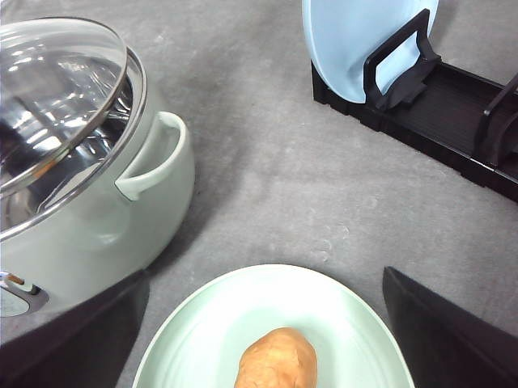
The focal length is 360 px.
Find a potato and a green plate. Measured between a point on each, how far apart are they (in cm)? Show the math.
Potato: pixel (281, 360), depth ≈ 23.6 cm
Green plate: pixel (195, 352), depth ≈ 29.5 cm
Gap across the image ≈ 6.9 cm
Depth gap = 29.5 - 23.6 = 5.9 cm
Distance = √(gap across the image² + depth gap²) = √(6.9² + 5.9²) = 9.1 cm
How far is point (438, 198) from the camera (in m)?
0.346
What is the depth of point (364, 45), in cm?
39.3
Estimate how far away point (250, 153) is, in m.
0.414
